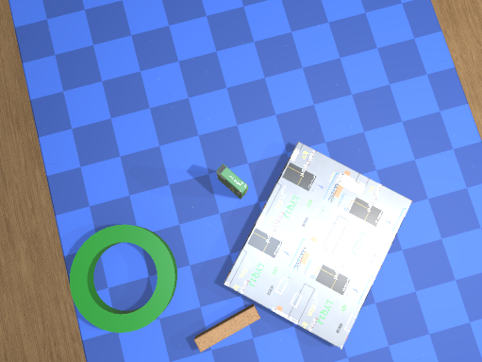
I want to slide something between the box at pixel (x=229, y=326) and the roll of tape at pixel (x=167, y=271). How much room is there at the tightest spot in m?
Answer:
about 0.044 m
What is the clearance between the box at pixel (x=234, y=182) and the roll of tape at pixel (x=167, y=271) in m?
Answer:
about 0.093 m
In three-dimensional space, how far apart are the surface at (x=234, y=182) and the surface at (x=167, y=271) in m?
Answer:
about 0.125 m
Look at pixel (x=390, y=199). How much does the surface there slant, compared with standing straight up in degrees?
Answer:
about 90°
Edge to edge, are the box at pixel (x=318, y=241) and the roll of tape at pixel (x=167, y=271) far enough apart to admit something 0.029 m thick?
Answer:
yep
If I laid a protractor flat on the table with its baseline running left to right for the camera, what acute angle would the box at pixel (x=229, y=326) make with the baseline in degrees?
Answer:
about 29°
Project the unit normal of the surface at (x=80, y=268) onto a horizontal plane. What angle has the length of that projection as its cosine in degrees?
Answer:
about 90°
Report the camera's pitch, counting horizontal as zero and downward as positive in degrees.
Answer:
about 83°
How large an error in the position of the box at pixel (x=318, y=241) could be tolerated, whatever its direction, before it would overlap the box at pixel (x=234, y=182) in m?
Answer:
about 0.025 m
